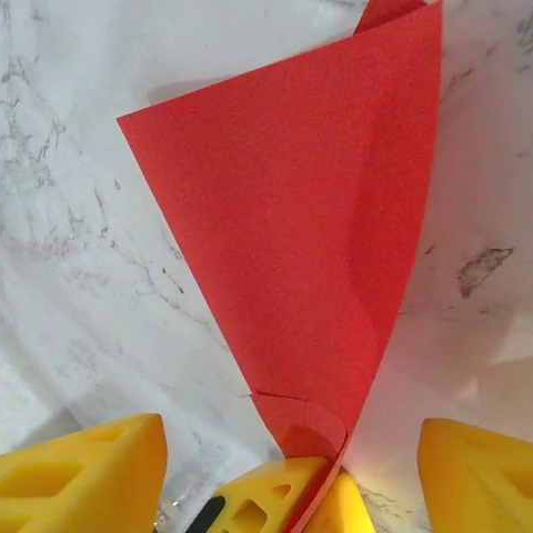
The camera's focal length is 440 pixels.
Query: aligned with the paper at (287, 171) within 30 mm? Yes or no?
Result: no
Query: Range to the paper at (287, 171)? (in millimeters)
Result: 94
